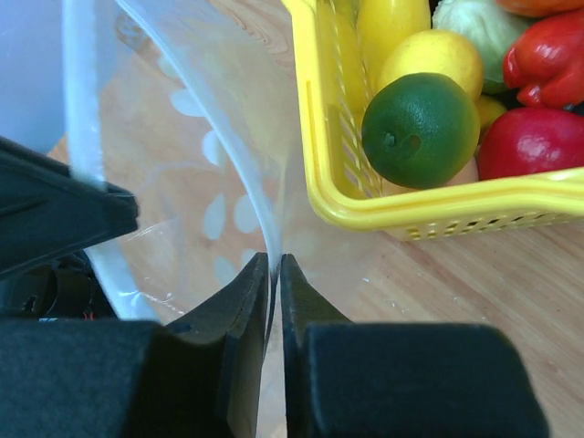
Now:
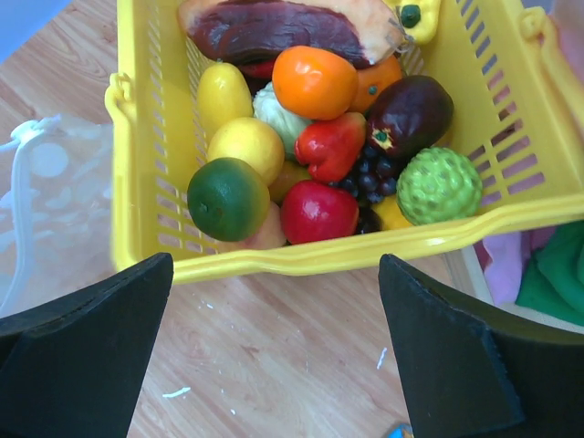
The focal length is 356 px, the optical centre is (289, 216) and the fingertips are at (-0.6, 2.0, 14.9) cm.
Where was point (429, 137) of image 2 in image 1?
out of view
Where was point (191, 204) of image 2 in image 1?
[367, 140]
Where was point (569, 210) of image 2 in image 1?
out of view
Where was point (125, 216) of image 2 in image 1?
[320, 132]
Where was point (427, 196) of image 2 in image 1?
out of view
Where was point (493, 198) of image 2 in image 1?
out of view
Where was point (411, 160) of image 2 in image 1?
out of view
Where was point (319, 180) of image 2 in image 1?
[546, 104]
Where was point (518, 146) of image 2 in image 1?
out of view
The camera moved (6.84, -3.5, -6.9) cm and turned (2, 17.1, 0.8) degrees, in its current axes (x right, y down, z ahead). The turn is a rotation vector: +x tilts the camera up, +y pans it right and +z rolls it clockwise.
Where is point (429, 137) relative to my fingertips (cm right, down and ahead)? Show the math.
Match in image 1: out of view, so can't triangulate
Estimated depth ≈ 32.9 cm
Right of the camera = (x − centre x) × depth / focal length = (429 − 289) × 32.9 / 356 = 12.9 cm
Down from the camera = (y − centre y) × depth / focal length = (137 − 216) × 32.9 / 356 = -7.3 cm
From the fingertips = (right, down, depth) − fingertips = (12.9, -7.3, 32.9) − (-0.6, 2.0, 14.9) = (13.5, -9.3, 18.0) cm
Is that point where the fingertips would close? no
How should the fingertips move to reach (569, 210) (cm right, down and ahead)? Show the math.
Match in image 1: out of view, so can't triangulate
Estimated depth ≈ 22.0 cm
Right of the camera ≈ 17.6 cm
Down from the camera ≈ -0.4 cm
From the fingertips = (right, down, depth) − fingertips = (17.6, -0.4, 22.0) − (-0.6, 2.0, 14.9) = (18.2, -2.4, 7.1) cm
Is that point where the fingertips would close? no
